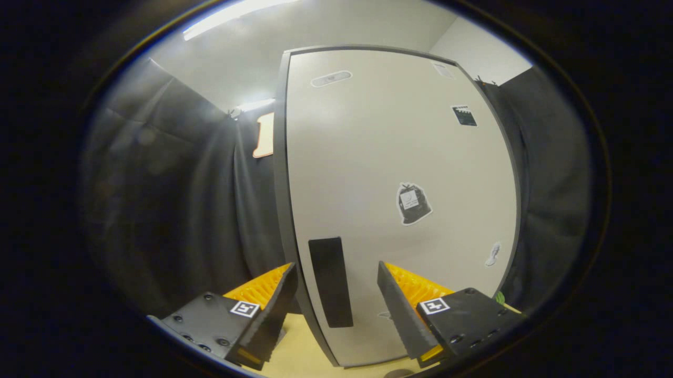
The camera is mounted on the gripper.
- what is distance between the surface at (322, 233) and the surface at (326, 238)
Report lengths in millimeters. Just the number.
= 7
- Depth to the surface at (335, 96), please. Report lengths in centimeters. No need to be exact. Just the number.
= 18
